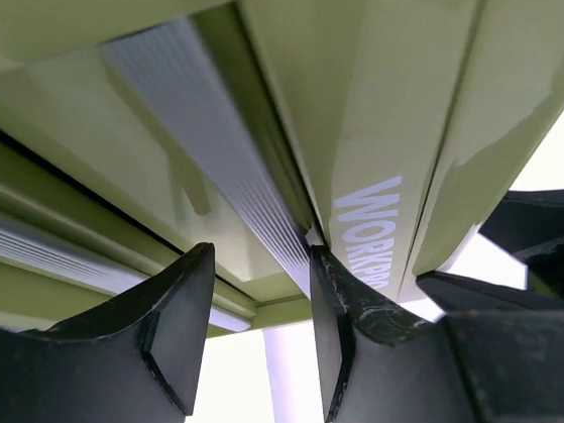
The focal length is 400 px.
The drawer handle at [222, 174] appears at a camera distance of 3.3 inches.
The depth of the point at [145, 236] minus the depth of the point at [252, 127] comes out to 2.8 inches.
The z-distance from the camera to the point at [269, 195] is 3.8 inches.
Seen from the camera, the point at [18, 170] lies at a depth of 3.6 inches.
The 3D distance between the drawer handle at [222, 174] and the point at [252, 127] comes to 0.6 inches.
Relative to the camera, the point at [310, 154] sits at a depth of 3.2 inches.
For the point at [145, 373] versus the point at [201, 393], the deeper object is the point at [201, 393].
